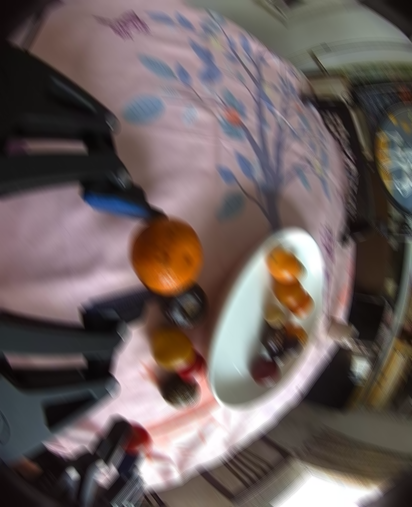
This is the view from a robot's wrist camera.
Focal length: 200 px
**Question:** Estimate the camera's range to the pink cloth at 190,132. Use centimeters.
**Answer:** about 15.6 cm

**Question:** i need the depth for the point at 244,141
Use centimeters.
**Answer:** about 19.7 cm

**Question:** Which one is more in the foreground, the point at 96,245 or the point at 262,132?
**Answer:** the point at 96,245

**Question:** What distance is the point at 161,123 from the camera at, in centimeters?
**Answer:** about 13.8 cm

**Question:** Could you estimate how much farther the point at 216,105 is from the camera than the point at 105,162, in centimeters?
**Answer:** about 10.5 cm

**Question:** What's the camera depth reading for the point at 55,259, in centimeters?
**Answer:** about 10.4 cm

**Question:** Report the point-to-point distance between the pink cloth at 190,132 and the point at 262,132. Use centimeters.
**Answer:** about 11.9 cm

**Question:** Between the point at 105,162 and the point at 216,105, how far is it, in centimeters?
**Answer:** about 17.1 cm

